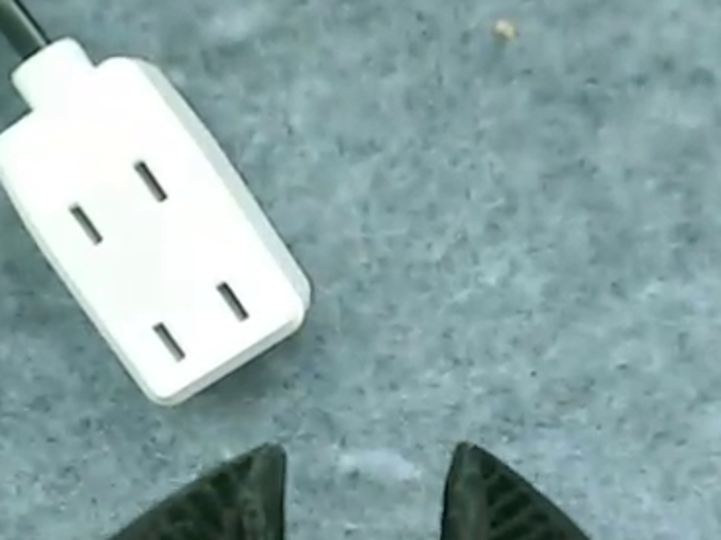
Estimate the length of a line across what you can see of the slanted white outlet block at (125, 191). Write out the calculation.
Actual size ≈ 5.7 cm
Edges: (34, 57), (243, 363)
Apparent size = √((243 - 34)² + (363 - 57)²) = 371 px
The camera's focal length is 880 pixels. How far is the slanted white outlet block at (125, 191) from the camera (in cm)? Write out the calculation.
Depth = focal length · actual size / apparent size = 880 · 5.7 / 371 = 13.5 cm
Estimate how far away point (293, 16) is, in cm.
14.4
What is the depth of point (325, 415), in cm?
15.9
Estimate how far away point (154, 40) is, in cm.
14.6
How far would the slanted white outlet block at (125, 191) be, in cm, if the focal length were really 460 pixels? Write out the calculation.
Depth = focal length · actual size / apparent size = 460 · 5.7 / 371 = 7.1 cm
